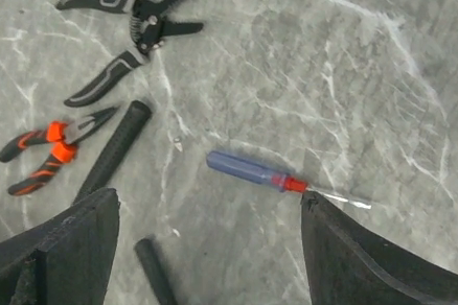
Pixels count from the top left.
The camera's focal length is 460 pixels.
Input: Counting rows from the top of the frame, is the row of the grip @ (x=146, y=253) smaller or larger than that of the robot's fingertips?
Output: The row number is larger for the grip @ (x=146, y=253).
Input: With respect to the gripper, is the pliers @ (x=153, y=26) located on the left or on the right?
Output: left
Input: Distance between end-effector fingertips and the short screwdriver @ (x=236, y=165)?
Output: About 20.4 cm.
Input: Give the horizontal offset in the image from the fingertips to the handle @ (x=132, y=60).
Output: Approximately 7.8 cm left.
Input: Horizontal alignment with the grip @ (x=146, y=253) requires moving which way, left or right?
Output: Confirmed: left.
